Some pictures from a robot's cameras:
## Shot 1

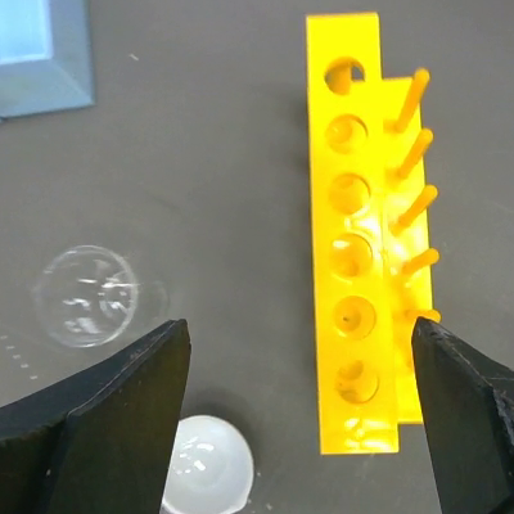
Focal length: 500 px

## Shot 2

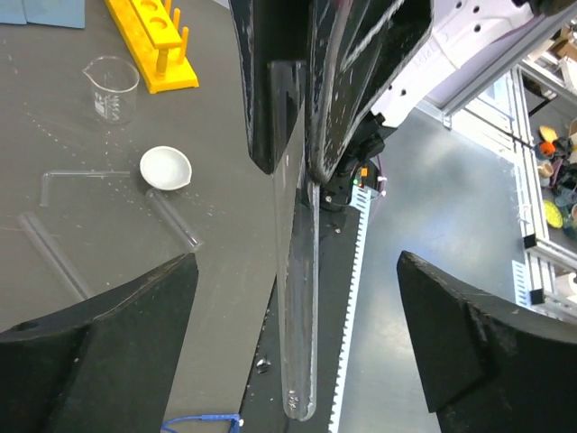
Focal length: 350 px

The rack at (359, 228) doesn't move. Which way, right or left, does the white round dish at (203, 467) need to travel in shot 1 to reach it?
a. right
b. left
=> a. right
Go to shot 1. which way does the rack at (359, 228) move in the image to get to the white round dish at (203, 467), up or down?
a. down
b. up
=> a. down
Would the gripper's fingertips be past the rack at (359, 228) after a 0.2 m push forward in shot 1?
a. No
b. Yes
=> b. Yes
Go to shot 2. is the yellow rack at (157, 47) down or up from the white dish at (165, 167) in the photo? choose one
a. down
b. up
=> b. up
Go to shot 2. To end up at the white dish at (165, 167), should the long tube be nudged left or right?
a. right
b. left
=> b. left
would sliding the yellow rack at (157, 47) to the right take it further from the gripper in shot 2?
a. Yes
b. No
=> b. No
